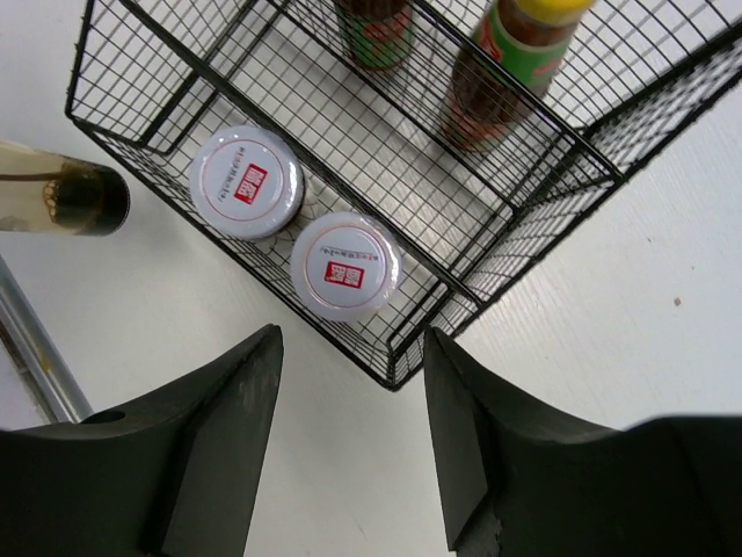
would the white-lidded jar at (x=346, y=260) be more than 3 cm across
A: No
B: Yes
B

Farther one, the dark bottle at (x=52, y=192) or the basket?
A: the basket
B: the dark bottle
A

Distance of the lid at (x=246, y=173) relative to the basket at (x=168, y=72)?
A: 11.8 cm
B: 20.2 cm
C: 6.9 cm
B

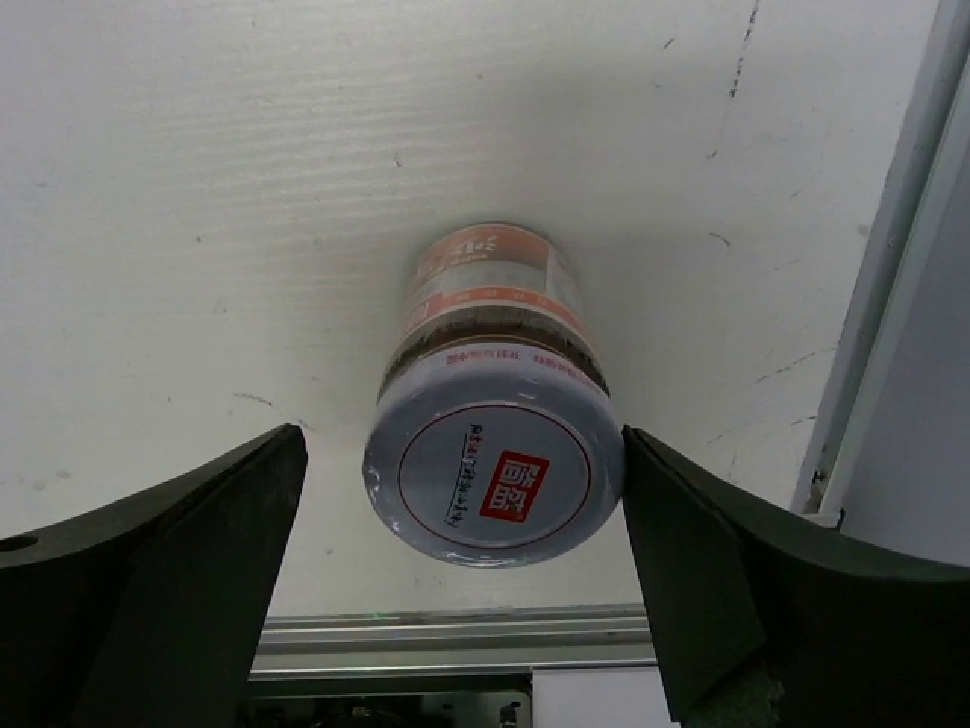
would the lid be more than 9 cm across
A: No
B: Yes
A

